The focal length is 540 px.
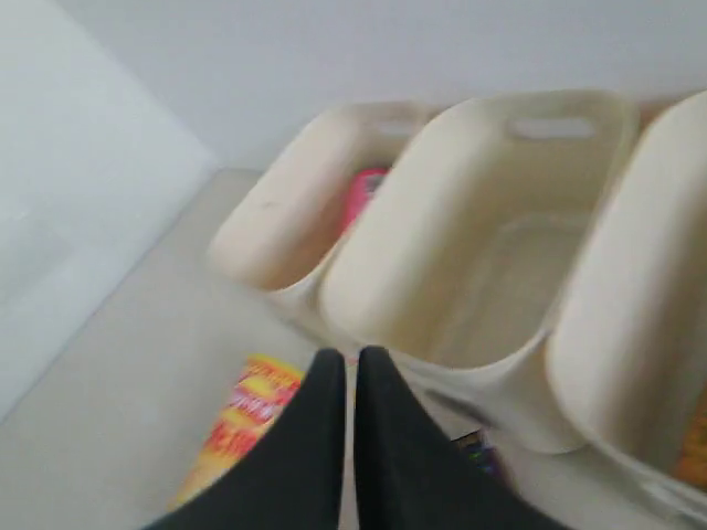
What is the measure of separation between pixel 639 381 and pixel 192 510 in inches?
12.32

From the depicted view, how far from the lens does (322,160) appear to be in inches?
23.83

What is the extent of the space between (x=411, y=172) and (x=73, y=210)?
66.6 cm

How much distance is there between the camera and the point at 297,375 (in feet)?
1.678

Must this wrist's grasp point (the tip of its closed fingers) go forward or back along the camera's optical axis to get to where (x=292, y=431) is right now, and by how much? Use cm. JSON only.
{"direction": "back", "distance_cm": 3.8}

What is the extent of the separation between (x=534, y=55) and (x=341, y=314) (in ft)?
0.797

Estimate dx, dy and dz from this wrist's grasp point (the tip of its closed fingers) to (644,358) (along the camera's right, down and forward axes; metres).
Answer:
(0.169, 0.035, 0.196)

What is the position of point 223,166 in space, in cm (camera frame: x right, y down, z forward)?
(-25.2, -15.1, 107.7)

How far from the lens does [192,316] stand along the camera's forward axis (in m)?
0.796

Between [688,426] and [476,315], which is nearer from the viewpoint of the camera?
[688,426]

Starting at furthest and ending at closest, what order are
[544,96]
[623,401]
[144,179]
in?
[144,179], [544,96], [623,401]

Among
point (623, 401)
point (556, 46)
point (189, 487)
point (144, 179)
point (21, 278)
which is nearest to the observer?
point (623, 401)

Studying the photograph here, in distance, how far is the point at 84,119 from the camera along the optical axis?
87.5cm

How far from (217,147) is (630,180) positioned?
858mm

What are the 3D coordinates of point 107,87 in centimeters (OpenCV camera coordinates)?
(-39.4, -25.0, 88.9)

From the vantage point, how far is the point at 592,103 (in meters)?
0.413

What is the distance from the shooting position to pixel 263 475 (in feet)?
0.232

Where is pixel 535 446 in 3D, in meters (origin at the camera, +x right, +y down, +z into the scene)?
(0.130, 0.145, 0.389)

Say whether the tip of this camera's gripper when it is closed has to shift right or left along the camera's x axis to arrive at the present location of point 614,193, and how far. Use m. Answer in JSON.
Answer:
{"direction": "right", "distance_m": 0.149}

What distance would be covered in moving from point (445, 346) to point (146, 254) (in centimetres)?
70.5

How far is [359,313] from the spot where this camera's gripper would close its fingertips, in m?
0.281

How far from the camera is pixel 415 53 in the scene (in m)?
0.495

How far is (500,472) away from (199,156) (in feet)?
2.727

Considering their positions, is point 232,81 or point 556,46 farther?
point 232,81

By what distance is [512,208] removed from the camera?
518mm

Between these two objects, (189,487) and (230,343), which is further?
(230,343)

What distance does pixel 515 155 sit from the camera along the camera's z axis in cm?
49.0
